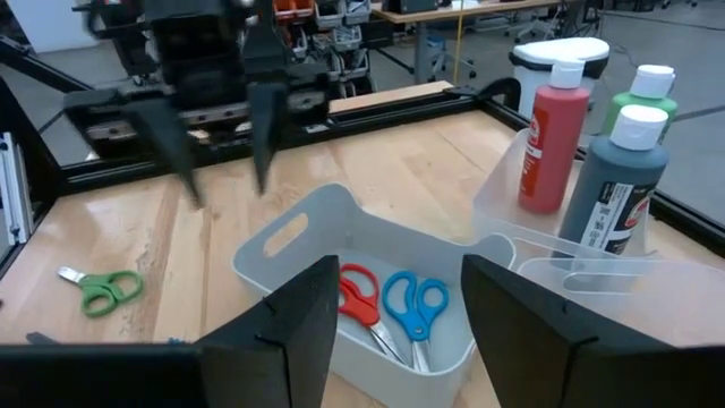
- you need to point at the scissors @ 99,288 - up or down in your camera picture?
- Down, in the image.
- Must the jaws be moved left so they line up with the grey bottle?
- nope
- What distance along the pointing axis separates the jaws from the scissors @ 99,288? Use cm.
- About 22.6 cm.
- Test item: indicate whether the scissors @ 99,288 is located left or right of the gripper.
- Left, judging by the image.
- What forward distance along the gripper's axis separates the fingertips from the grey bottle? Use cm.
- Around 14.7 cm to go.
